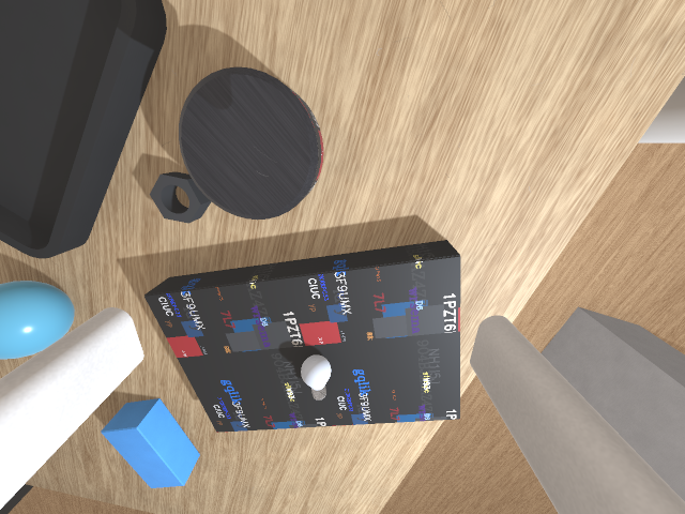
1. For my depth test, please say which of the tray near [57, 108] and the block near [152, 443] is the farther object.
the block
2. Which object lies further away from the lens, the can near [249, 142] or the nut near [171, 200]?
the nut
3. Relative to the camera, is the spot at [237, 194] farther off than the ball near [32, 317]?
no
